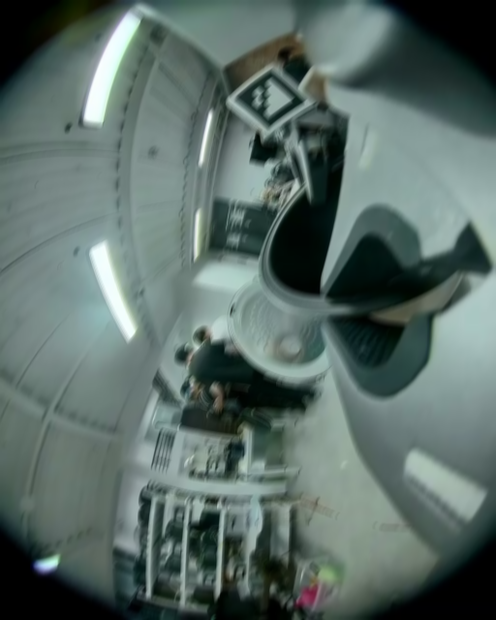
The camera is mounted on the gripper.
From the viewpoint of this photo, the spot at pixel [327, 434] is 1.2 m away.
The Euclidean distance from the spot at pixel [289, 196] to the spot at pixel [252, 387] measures 2.6 m.
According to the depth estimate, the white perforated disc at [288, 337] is 0.3 m from the camera.
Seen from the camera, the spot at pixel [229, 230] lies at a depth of 4.7 m.
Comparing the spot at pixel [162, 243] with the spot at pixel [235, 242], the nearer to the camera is the spot at pixel [162, 243].
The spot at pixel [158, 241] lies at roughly 2.3 m from the camera.
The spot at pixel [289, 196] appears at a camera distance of 1.8 m.
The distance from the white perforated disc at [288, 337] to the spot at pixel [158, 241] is 3.0 m.
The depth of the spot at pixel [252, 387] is 1.5 m.
